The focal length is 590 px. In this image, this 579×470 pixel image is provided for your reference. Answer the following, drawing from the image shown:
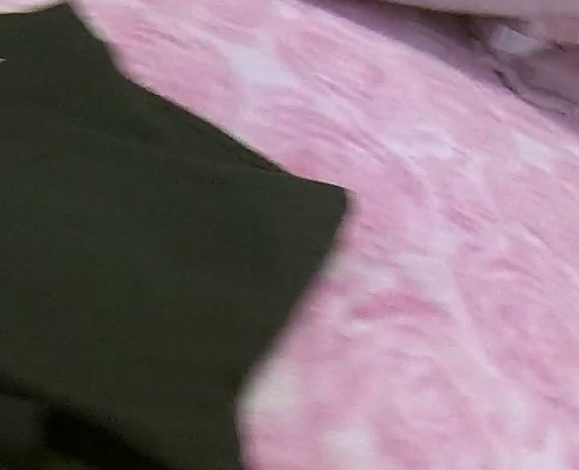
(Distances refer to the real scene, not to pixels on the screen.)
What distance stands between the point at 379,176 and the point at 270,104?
7.3 cm

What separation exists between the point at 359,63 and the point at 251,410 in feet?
1.004

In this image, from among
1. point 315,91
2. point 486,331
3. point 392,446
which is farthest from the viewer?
point 315,91

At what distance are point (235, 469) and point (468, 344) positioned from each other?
0.159m

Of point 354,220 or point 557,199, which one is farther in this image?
point 557,199

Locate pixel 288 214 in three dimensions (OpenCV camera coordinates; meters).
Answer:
(0.000, -0.009, 0.263)

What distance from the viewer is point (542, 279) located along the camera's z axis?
0.348 m

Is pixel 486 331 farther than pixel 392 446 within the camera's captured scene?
Yes

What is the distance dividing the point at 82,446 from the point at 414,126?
1.047 ft

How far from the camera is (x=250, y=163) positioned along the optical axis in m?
0.280

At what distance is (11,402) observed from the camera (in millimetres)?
141

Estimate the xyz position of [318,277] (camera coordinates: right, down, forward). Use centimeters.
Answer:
(1.2, 1.8, 25.3)

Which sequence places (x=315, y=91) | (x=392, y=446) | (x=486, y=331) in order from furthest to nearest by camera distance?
(x=315, y=91) > (x=486, y=331) > (x=392, y=446)

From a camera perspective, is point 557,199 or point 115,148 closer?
point 115,148

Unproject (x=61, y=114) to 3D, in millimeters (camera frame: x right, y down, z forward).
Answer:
(-98, -57, 248)

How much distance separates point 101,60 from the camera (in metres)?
0.283

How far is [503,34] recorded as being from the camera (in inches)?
22.31

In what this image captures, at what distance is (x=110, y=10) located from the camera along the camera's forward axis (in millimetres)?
338

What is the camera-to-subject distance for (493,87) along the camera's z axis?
0.535 m

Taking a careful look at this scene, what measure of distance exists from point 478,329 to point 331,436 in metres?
0.117

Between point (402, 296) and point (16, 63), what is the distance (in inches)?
8.46

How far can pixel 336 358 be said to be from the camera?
230mm

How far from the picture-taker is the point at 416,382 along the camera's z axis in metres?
0.241
